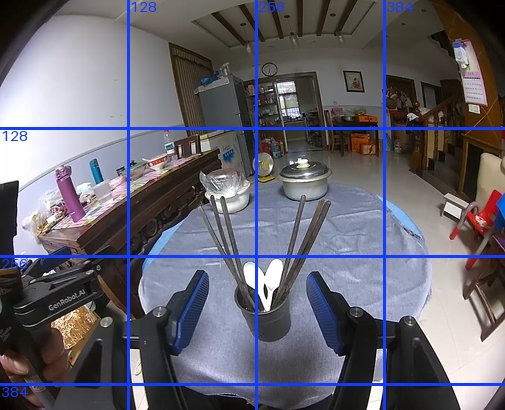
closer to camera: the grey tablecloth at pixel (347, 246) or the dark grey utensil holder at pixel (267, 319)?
the dark grey utensil holder
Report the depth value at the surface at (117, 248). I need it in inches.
18.4 in
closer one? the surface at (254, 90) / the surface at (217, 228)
the surface at (217, 228)
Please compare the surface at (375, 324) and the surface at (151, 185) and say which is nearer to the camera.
the surface at (375, 324)
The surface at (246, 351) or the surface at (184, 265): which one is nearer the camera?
the surface at (246, 351)
